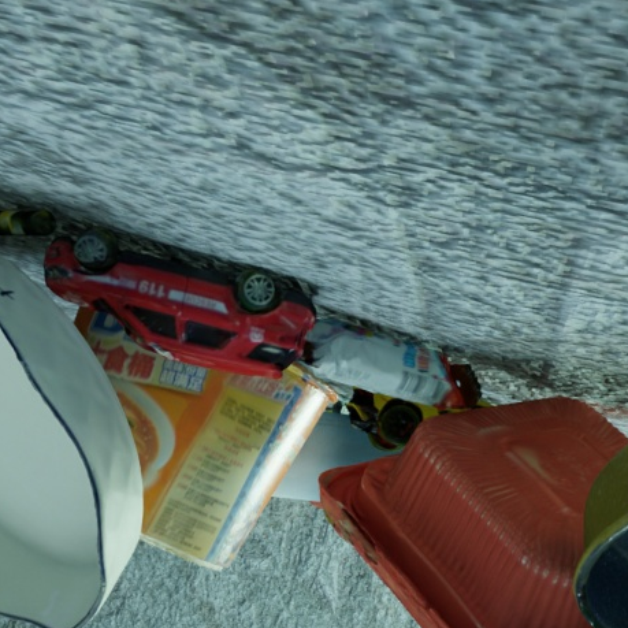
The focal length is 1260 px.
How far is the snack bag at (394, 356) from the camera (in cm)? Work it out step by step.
Opposite edges: (308, 340), (479, 390)
Actual size ≈ 8.5 cm
Apparent size = √((479 - 308)² + (390 - 340)²) = 178 px
Depth = focal length · actual size / apparent size = 1260 · 8.5 / 178 = 60.2 cm
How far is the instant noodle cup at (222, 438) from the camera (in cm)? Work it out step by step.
Opposite edges: (75, 320), (337, 398)
Actual size ≈ 14.5 cm
Apparent size = √((337 - 75)² + (398 - 320)²) = 273 px
Depth = focal length · actual size / apparent size = 1260 · 14.5 / 273 = 66.9 cm
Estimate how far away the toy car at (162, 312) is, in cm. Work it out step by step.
Opposite edges: (43, 271), (308, 335)
Actual size ≈ 11.9 cm
Apparent size = √((308 - 43)² + (335 - 271)²) = 273 px
Depth = focal length · actual size / apparent size = 1260 · 11.9 / 273 = 54.9 cm
